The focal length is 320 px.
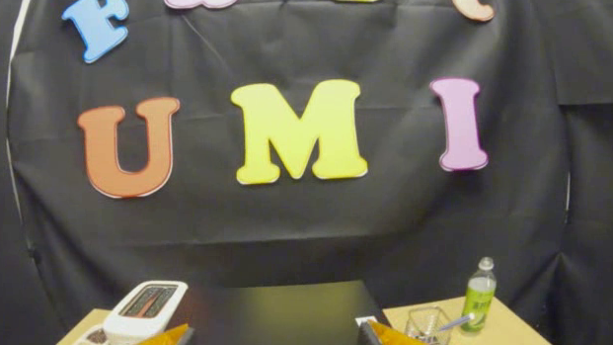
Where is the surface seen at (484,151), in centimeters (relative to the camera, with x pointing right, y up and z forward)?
(49.1, 8.1, 80.1)

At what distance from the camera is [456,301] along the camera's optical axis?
0.680 meters

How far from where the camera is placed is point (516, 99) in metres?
0.807

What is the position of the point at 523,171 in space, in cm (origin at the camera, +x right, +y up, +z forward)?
(64.4, 2.8, 80.4)

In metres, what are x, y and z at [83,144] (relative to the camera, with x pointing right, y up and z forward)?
(-0.620, 0.112, 0.755)

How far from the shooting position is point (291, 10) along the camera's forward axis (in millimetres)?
806

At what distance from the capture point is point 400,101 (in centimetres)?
81.0

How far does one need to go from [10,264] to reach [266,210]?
0.809 metres

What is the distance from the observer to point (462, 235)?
0.793 meters

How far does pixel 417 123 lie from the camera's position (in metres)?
0.800

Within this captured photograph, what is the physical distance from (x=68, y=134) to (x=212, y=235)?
0.554 metres

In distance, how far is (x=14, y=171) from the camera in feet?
2.283

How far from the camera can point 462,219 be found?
2.604 ft

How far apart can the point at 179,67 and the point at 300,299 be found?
2.372 feet

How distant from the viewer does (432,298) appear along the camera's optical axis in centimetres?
78.6

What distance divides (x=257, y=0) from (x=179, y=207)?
69.7 cm

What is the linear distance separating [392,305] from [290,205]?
1.367 feet

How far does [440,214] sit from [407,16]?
2.138 feet
